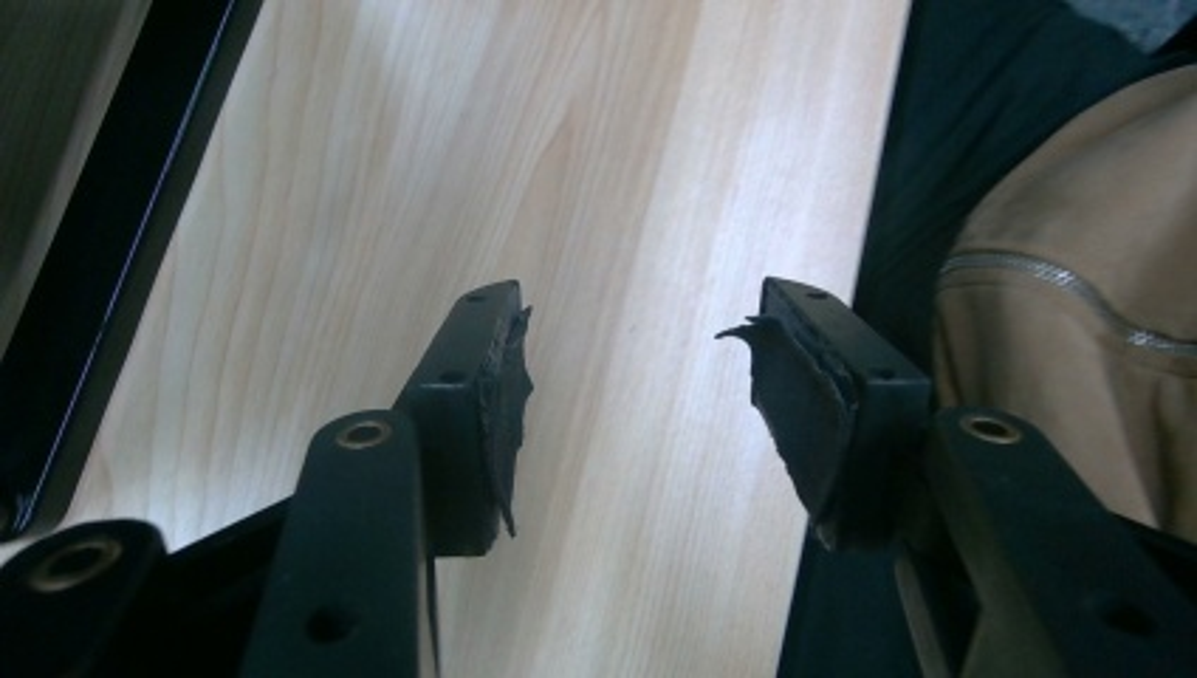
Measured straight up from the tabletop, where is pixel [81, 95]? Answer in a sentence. Its height is 0.016 m.
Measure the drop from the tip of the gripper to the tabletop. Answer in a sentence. The drop is 0.112 m.
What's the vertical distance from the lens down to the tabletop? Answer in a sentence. The camera is at 0.222 m.
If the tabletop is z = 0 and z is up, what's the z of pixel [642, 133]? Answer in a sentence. It's 0.000 m up.
